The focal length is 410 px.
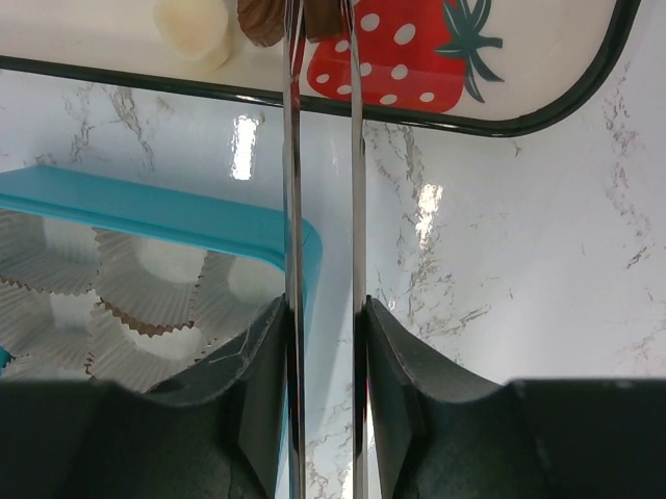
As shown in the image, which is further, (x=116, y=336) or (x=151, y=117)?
(x=116, y=336)

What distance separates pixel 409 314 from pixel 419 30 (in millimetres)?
146

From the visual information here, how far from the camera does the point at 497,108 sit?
0.181m

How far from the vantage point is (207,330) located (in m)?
0.222

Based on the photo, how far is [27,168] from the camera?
0.715ft

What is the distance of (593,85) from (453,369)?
15.1cm

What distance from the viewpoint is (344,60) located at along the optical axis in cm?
18.7

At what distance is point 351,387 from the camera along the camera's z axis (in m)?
0.259

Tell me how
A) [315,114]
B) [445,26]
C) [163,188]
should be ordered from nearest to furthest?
[445,26]
[315,114]
[163,188]

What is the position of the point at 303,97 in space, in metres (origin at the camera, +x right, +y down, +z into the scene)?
(-0.013, -0.070, 0.184)

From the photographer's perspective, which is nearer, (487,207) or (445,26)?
(445,26)

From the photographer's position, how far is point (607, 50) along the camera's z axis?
164 mm

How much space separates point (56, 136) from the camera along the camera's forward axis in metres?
0.222

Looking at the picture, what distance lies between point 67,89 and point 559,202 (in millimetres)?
261

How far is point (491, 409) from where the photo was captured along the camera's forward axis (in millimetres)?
38

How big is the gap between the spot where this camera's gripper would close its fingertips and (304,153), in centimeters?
9.4

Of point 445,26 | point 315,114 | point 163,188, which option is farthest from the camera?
point 163,188

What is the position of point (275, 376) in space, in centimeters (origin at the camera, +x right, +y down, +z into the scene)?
(-1.4, 3.1, 9.9)

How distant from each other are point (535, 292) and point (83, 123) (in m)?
0.262

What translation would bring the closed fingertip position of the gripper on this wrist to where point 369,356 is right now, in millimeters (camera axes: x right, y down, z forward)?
(13, 10, -32)

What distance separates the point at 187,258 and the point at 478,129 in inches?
6.57

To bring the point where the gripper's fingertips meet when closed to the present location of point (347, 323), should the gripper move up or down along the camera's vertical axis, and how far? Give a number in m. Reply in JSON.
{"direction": "down", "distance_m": 0.023}

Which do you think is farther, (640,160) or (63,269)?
(63,269)

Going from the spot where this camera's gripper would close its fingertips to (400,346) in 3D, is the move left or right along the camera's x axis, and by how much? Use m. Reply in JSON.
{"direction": "right", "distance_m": 0.018}

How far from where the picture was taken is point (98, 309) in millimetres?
219

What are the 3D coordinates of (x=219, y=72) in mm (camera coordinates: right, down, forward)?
(-54, -86, 195)

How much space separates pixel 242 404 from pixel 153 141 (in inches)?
7.49
